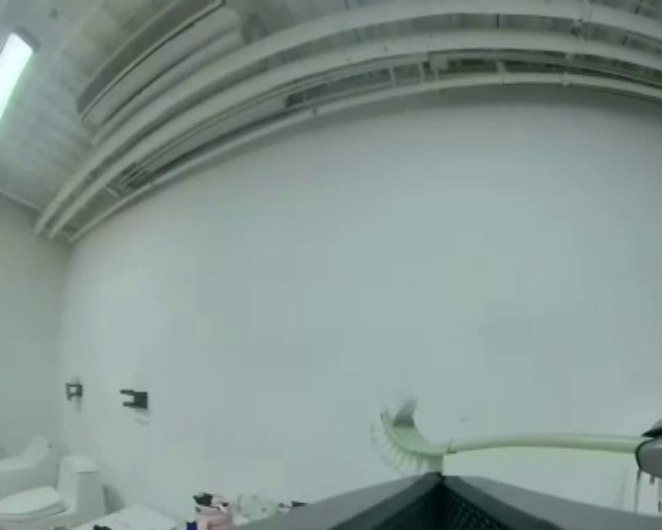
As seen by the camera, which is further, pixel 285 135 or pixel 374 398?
pixel 285 135

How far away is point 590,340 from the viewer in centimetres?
61.9

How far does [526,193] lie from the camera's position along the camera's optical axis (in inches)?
36.62

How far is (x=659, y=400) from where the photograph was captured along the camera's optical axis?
1.330 ft

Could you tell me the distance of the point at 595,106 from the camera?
0.96m

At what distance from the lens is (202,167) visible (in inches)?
78.58

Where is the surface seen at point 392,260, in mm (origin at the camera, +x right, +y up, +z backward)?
(232, 23, -1063)

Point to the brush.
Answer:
(519, 447)

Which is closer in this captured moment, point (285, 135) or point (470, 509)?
point (470, 509)

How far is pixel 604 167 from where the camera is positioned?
0.82 metres

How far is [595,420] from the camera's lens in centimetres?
50.5

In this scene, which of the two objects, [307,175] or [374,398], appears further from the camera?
[307,175]

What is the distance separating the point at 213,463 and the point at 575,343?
64.12 inches

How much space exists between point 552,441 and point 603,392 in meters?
0.86

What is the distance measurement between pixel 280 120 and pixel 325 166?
0.47 m

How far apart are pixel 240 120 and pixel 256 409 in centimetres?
162.8

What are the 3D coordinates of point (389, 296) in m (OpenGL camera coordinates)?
(0.210, -0.114, -1.010)

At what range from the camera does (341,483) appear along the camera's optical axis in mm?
818
